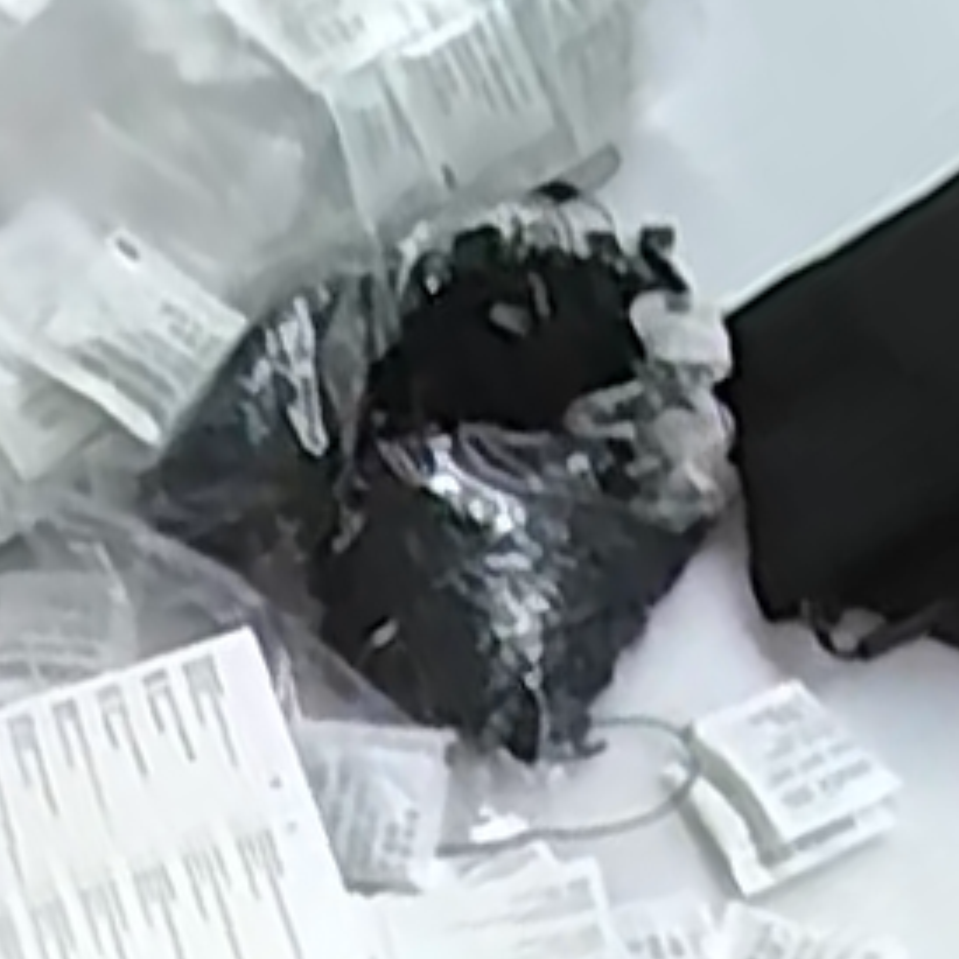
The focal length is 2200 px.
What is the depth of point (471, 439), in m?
0.530
